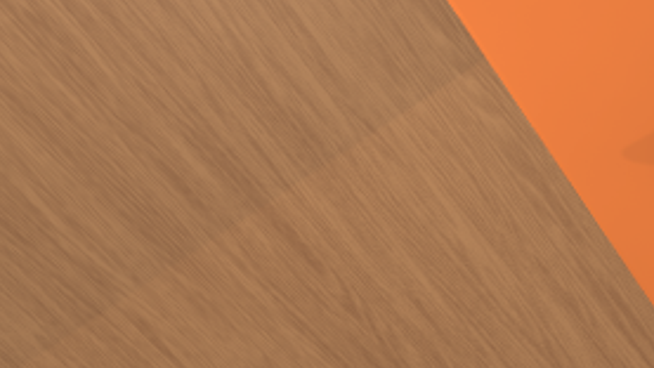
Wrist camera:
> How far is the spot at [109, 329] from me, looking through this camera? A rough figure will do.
1.36 m
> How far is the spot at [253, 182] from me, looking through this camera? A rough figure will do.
1.22 m
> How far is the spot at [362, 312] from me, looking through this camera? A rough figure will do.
1.30 m
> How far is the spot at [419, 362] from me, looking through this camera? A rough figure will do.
1.33 m
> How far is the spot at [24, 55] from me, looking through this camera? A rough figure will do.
1.18 m
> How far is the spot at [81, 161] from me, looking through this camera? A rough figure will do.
1.23 m
